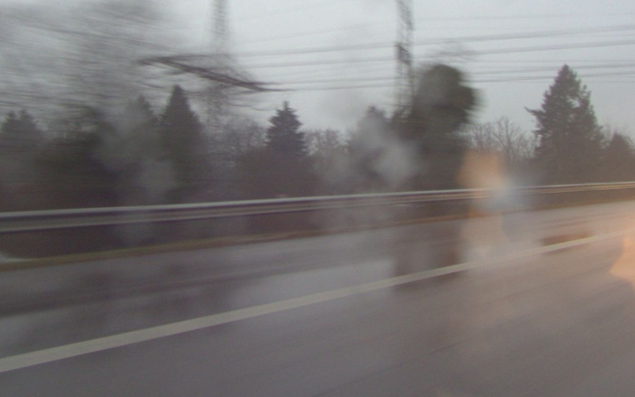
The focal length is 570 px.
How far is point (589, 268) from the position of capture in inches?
346

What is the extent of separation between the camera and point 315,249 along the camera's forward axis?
10084mm

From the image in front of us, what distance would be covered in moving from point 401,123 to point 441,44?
133 inches

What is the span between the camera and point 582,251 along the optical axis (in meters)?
10.5

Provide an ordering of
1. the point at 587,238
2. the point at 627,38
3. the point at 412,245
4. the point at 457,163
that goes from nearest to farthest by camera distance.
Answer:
1. the point at 412,245
2. the point at 587,238
3. the point at 457,163
4. the point at 627,38

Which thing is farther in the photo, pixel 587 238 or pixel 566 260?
pixel 587 238

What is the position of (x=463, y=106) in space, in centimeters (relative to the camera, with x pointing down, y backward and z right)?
(-333, -2204, 545)

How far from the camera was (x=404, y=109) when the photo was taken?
23011 mm

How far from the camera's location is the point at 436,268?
2215 cm

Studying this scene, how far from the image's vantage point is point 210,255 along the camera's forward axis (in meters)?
9.16

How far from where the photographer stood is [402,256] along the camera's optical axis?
9.41 metres

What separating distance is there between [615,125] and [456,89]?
56925 mm

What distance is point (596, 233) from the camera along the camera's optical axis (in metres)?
12.9

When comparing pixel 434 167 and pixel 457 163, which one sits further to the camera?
pixel 457 163

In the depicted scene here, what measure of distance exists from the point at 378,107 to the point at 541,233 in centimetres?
6579

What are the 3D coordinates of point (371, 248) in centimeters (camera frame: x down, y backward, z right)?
(84, -1023, 93)

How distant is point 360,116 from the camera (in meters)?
78.6

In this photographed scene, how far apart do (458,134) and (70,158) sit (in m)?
14.7

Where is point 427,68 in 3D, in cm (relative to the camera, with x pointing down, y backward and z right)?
(-483, -2246, 420)

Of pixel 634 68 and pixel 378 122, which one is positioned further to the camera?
pixel 378 122

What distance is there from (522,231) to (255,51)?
24.8 m

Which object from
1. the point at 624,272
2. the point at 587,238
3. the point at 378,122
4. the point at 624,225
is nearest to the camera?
the point at 624,272

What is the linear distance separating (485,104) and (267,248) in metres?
15.8
